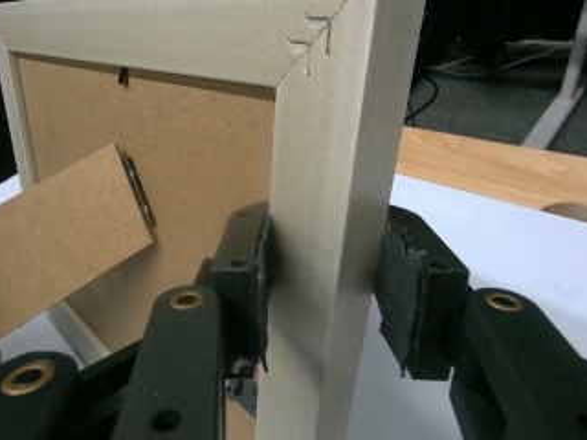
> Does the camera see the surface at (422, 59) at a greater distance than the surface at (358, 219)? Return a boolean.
true
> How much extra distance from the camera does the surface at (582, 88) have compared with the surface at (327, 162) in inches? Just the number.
53.5
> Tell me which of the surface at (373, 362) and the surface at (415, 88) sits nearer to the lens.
surface at (373, 362)
